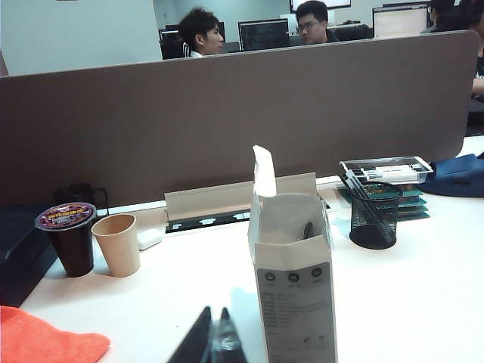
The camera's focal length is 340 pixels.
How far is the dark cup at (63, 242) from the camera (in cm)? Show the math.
Physical size ≈ 10.8 cm
Opposite edges: (62, 266), (66, 204)
Size in the image = √((66 − 62)² + (266 − 204)²) = 62 px
Distance = focal length × physical size ÷ size in the image = 340 × 10.8 ÷ 62 = 59.2 cm
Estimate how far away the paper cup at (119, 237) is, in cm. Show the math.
Physical size ≈ 10.9 cm
Opposite edges: (109, 216), (135, 271)
Size in the image = √((135 − 109)² + (271 − 216)²) = 61 px
Distance = focal length × physical size ÷ size in the image = 340 × 10.9 ÷ 61 = 60.8 cm
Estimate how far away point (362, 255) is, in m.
0.605
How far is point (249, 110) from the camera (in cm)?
78.6
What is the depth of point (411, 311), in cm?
47.7
